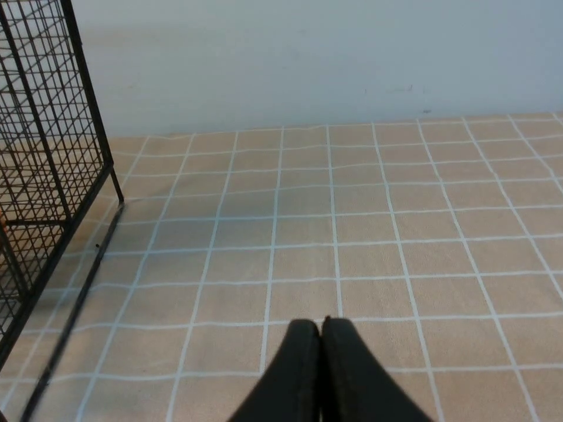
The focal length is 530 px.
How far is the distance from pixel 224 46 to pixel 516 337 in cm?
39.7

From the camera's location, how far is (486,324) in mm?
329

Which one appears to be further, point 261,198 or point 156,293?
point 261,198

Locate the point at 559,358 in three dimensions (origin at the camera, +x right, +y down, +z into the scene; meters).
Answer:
(0.161, 0.086, 0.302)

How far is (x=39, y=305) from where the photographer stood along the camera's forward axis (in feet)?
1.255

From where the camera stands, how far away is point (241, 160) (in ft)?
1.780

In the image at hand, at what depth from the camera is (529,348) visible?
31.0 cm

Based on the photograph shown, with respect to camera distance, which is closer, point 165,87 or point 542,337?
point 542,337

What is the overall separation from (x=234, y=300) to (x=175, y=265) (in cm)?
6.6

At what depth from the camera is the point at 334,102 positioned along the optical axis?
58.7cm

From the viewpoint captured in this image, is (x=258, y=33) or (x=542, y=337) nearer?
(x=542, y=337)

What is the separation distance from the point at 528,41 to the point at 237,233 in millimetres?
364

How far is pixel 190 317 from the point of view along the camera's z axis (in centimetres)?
36.0

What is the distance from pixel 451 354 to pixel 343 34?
355 mm

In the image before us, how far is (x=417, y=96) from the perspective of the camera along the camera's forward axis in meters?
0.581

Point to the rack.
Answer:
(27, 147)

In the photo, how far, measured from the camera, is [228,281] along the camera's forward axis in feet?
1.275

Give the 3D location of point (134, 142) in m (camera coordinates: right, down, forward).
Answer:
(-0.162, -0.076, 0.598)
